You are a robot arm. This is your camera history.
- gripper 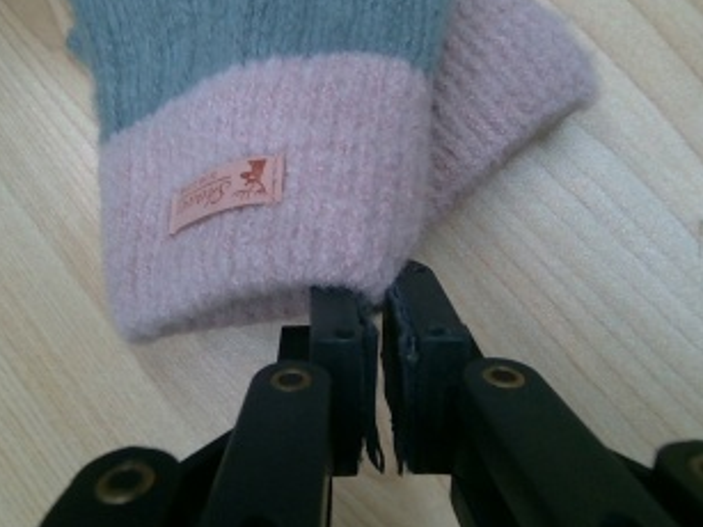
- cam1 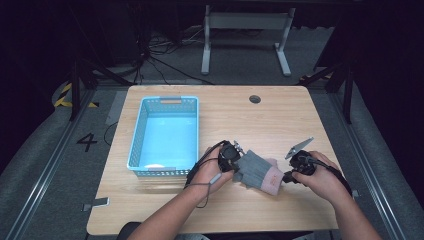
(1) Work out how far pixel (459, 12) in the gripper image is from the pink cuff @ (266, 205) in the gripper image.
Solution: 7.7 centimeters
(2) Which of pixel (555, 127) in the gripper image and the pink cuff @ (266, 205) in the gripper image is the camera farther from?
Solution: Pixel (555, 127) in the gripper image
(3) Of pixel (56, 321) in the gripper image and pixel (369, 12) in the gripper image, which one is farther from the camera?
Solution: Pixel (56, 321) in the gripper image
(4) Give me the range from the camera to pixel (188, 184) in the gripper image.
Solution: 9.4 centimeters
